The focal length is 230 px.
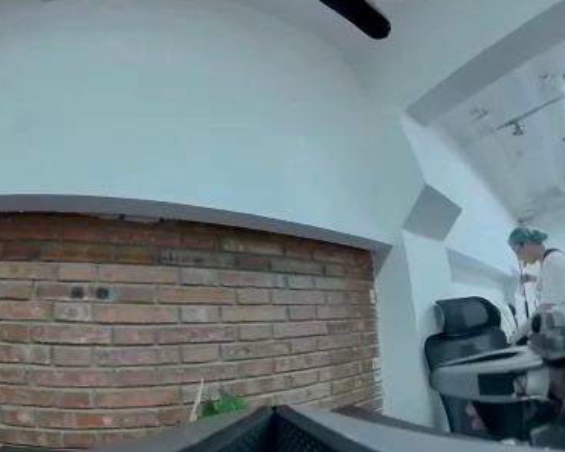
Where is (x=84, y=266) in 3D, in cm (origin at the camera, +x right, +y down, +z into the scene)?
(-55.0, 8.2, 51.0)

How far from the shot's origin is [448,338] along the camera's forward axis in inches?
28.89

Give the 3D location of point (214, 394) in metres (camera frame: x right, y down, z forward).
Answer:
(-0.196, 0.477, 0.522)

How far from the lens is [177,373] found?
0.505m

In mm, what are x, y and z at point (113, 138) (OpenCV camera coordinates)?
(-461, -273, 566)

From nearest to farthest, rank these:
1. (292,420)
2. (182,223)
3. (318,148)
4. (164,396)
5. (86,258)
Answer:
(292,420) → (164,396) → (86,258) → (182,223) → (318,148)

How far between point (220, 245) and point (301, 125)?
58.6 centimetres

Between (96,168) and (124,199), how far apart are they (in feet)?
0.393

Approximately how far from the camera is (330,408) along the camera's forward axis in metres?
0.661

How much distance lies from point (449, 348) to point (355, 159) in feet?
2.895

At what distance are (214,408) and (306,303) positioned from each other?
1.578ft

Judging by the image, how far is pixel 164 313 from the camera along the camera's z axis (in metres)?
0.562

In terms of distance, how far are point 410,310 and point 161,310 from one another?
904 mm

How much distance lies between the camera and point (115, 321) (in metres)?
0.490

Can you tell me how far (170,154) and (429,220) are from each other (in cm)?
106.5

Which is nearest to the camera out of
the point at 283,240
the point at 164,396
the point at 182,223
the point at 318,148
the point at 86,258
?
the point at 164,396

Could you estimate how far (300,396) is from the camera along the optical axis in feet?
2.078

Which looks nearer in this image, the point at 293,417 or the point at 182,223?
the point at 293,417

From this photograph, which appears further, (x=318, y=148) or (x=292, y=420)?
(x=318, y=148)

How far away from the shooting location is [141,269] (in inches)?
22.98

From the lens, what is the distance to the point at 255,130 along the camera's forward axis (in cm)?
81.7

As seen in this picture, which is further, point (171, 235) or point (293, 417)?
point (171, 235)

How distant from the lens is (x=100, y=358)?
428 millimetres
